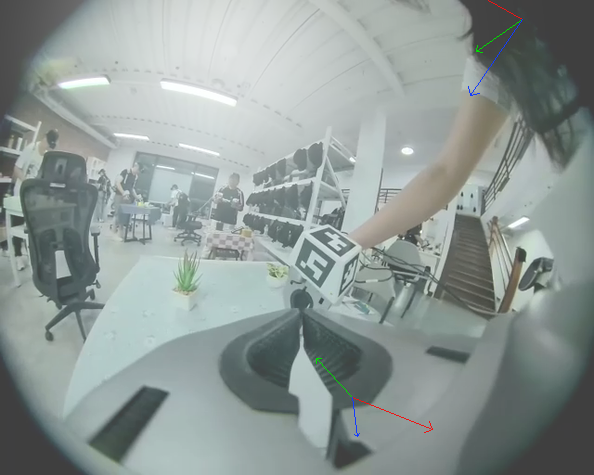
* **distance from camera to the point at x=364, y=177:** 1.4 m
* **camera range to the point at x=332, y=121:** 2.0 m
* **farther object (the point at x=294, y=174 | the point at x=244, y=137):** the point at x=244, y=137
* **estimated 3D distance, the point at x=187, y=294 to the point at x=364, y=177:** 1.7 m
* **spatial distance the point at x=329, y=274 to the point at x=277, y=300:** 0.3 m
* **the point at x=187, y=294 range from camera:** 0.2 m
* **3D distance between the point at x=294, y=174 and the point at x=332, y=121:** 1.5 m
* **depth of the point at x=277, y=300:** 0.4 m
